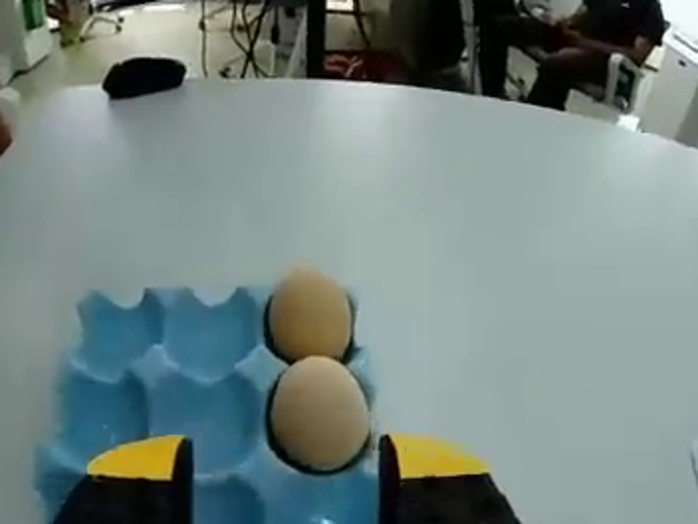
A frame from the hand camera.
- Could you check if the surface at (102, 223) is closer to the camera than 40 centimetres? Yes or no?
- Yes
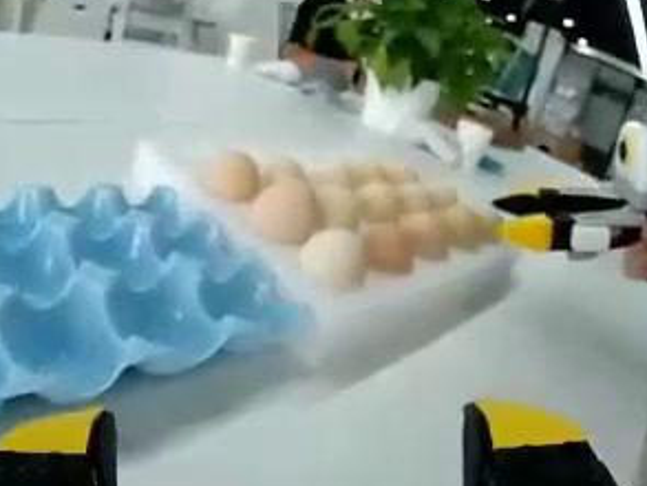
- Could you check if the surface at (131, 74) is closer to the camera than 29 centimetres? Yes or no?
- No
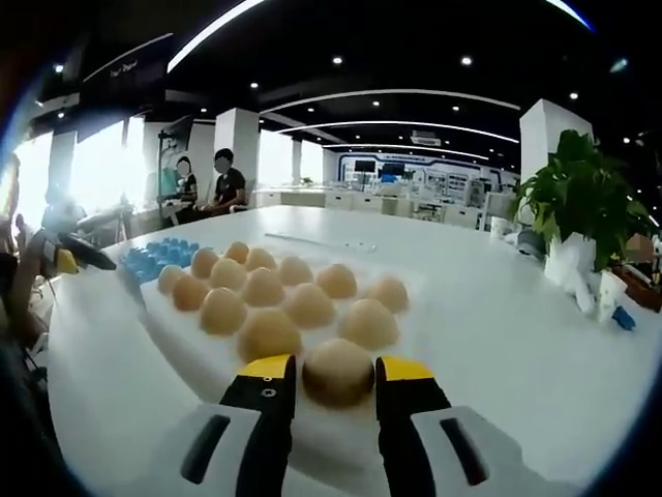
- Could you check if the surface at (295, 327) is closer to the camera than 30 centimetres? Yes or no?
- Yes
